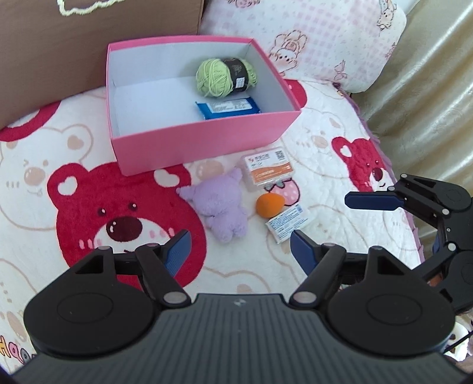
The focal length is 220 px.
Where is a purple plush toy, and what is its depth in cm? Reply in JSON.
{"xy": [215, 198], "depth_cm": 31.2}
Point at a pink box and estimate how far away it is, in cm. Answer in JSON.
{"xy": [138, 89], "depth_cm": 37.2}
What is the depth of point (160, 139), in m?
0.254
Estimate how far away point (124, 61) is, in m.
0.311
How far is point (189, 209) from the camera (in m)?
0.325
